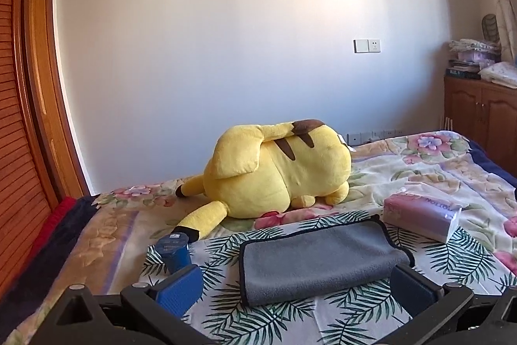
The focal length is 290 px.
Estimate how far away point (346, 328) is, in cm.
36.9
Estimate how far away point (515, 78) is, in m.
1.097
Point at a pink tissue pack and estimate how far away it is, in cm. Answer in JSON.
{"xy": [422, 216], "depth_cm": 52.2}
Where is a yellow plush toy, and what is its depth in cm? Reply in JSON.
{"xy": [276, 173], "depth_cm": 68.1}
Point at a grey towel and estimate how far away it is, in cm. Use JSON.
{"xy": [319, 261], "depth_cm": 48.9}
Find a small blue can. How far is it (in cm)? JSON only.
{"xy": [175, 249], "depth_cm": 46.8}
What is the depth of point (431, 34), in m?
1.506
